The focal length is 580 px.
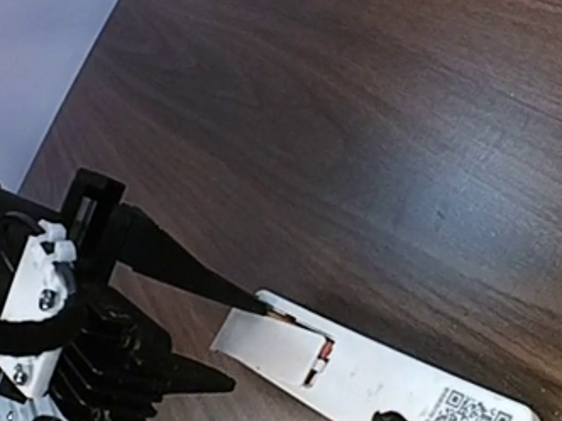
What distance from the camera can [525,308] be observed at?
0.201 meters

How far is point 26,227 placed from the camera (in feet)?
0.700

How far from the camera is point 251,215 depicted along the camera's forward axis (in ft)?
1.079

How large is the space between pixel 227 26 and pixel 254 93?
0.276 ft

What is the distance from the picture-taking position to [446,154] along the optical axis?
24.7cm

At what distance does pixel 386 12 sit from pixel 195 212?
0.566ft

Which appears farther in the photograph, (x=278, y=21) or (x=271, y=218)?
(x=278, y=21)

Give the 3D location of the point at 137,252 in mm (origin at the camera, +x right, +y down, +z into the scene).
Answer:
(-55, 17, 218)

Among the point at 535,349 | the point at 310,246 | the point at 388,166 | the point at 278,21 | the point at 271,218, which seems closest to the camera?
the point at 535,349

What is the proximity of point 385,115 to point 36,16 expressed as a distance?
50.4cm

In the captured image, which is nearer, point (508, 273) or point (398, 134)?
point (508, 273)

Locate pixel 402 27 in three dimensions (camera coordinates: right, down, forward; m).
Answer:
(0.065, -0.094, 0.287)

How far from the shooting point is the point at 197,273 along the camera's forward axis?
0.237m

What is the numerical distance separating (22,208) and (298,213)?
0.141 meters

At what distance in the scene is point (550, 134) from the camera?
0.212 metres

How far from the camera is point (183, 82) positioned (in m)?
0.432

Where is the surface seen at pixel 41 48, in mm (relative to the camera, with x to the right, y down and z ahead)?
(-286, -192, 626)

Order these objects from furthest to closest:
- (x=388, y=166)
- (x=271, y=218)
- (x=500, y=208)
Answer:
(x=271, y=218) → (x=388, y=166) → (x=500, y=208)

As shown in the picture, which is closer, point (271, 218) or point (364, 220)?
point (364, 220)

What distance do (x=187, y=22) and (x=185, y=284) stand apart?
300 millimetres

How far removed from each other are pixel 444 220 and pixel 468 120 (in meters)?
0.045

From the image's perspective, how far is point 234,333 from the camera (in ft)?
0.892

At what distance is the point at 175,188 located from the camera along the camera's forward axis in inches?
15.53
